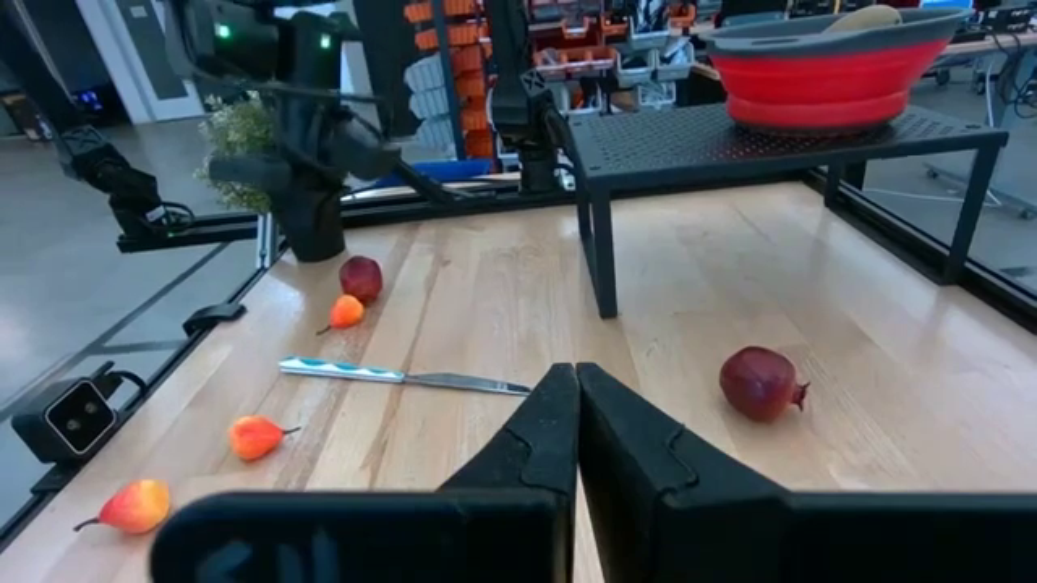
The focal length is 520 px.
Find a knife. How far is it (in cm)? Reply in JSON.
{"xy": [297, 365], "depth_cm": 45.5}
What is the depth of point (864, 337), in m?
0.413
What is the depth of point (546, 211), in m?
0.741
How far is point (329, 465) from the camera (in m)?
0.359
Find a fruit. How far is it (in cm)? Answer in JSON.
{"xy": [135, 510], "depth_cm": 31.8}
